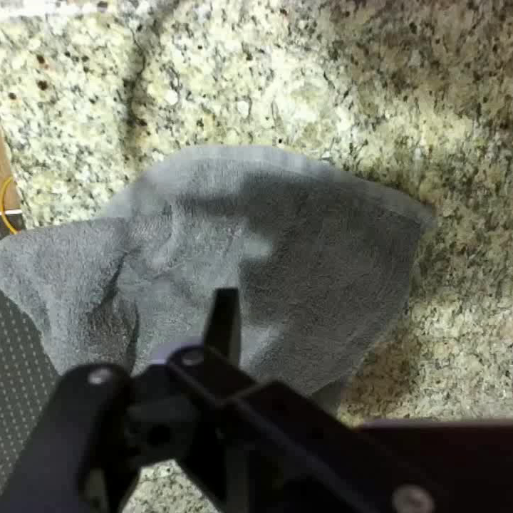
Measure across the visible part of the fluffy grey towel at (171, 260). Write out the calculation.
Actual span ≈ 34.1 cm
Endpoints: (4, 239), (406, 291)
Span in the image = √((406 - 4)² + (291 - 239)²) = 405 px
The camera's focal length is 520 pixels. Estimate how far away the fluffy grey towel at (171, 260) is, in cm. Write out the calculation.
Distance = focal length × actual span / span in the image = 520 × 34.1 / 405 = 43.8 cm
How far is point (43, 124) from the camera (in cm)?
38.1
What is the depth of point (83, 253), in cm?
35.9
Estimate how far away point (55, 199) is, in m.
0.407
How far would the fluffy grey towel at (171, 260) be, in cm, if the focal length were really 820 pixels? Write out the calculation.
Distance = focal length × actual span / span in the image = 820 × 34.1 / 405 = 69.0 cm
